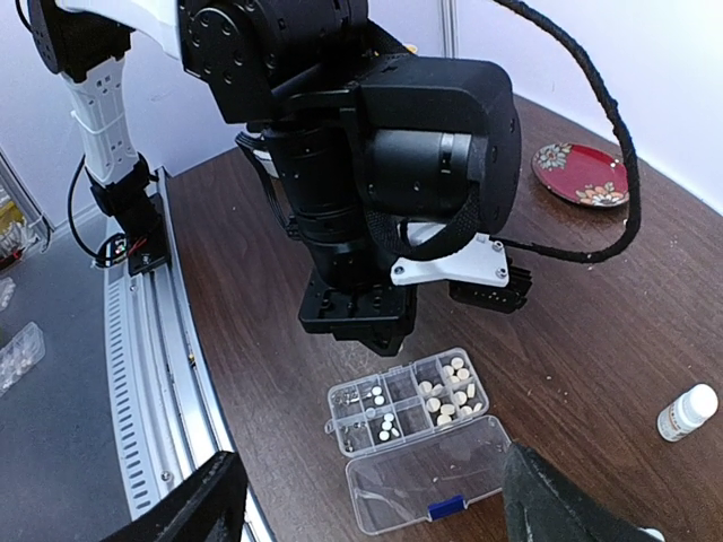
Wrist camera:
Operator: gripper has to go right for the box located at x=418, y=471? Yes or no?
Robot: yes
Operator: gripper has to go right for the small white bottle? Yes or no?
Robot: yes
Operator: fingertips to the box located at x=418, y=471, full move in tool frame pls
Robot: right: 1.5 inches, then down: 6.8 inches, then forward: 4.9 inches
